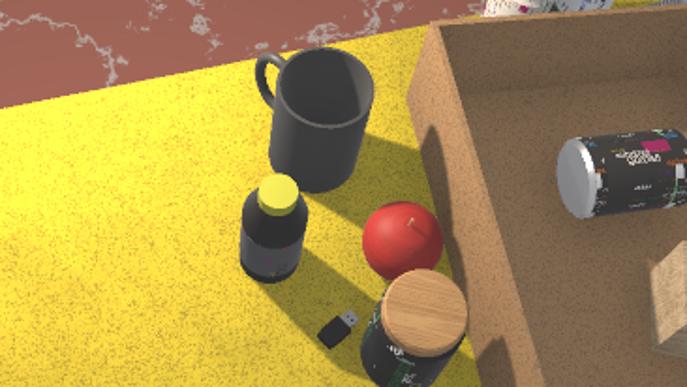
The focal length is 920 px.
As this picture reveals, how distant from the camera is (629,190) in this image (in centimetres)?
81.1

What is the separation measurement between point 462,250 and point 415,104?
164 mm

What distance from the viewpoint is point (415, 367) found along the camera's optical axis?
0.69 meters

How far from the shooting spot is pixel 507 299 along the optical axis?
2.275 feet

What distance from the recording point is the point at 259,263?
762 millimetres

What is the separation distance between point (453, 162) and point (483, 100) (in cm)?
15.2

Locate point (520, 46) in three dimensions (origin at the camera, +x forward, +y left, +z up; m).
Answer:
(0.852, -0.166, 0.138)

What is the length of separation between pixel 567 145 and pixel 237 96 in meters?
0.31

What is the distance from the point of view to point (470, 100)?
90.9cm

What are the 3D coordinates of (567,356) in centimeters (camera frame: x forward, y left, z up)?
(79.5, -19.5, -14.1)

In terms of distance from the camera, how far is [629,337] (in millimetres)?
810

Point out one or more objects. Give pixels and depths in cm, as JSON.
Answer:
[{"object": "jar", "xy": [413, 331], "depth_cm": 67.6}, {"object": "USB stick", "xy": [336, 329], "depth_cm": 77.4}]

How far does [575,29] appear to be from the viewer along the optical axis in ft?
2.77

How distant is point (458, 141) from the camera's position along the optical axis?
762mm
